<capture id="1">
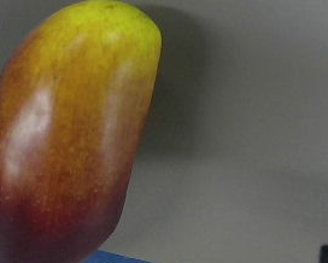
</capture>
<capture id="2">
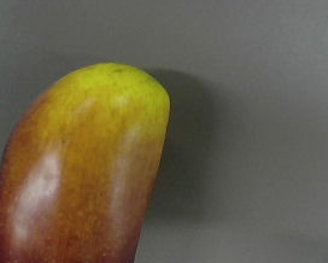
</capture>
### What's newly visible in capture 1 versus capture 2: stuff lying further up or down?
down

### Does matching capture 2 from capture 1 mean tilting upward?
yes

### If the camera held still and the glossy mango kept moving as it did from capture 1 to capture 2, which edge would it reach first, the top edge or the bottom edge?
the bottom edge

